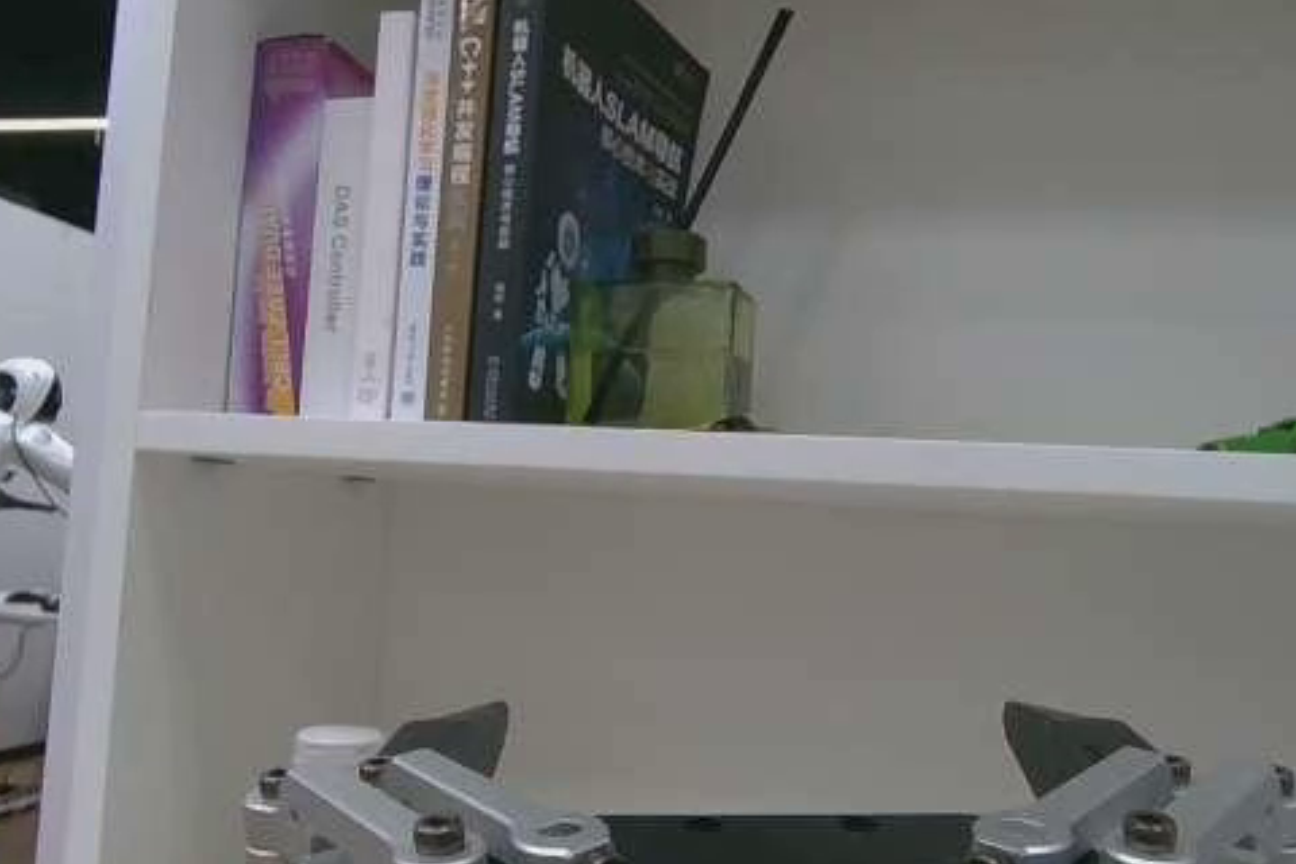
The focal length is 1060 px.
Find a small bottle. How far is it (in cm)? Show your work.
Pixel: (660, 349)
Endpoints: (574, 323), (752, 332)
Apparent size = √((752 − 574)² + (332 − 323)²) = 178 px
Real size ≈ 9.3 cm
Depth = focal length × real size ÷ apparent size = 1060 × 9.3 ÷ 178 = 55.4 cm
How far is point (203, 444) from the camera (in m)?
0.463
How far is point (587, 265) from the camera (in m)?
0.555
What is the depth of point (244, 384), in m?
0.529
